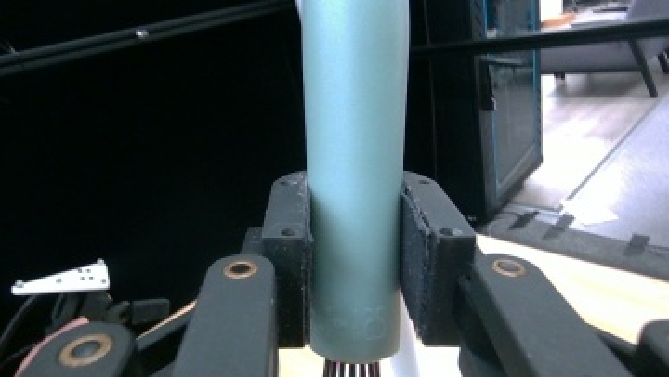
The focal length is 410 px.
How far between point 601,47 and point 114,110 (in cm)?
302.0

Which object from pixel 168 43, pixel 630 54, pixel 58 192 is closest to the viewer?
pixel 58 192

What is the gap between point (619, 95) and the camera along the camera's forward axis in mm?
2851

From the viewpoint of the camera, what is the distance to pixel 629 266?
4.498 feet

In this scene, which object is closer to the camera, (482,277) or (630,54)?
(482,277)

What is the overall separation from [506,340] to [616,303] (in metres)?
0.429

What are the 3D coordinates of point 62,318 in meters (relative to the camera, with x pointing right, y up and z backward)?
(-0.241, -0.115, -0.349)

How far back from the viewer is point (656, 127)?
2.259 meters

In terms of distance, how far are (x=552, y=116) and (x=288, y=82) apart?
2.172 m

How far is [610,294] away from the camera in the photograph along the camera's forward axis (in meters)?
0.405

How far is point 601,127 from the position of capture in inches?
95.63

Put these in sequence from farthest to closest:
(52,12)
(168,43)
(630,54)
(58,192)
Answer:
(630,54) → (168,43) → (58,192) → (52,12)

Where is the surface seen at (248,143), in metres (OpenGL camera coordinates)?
(-0.285, 0.147, -1.329)

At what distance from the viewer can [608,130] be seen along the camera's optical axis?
2369mm

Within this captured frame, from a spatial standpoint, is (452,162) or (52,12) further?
(452,162)

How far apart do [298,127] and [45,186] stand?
0.783m

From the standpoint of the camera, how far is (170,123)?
3.758ft

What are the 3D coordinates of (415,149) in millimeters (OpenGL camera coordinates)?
(302, 146, -1527)

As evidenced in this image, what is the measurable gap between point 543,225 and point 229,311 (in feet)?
6.102

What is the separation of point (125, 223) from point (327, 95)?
1189 mm

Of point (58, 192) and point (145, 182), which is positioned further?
point (145, 182)

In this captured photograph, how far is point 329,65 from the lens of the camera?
0.285ft

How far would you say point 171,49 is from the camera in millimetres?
1105
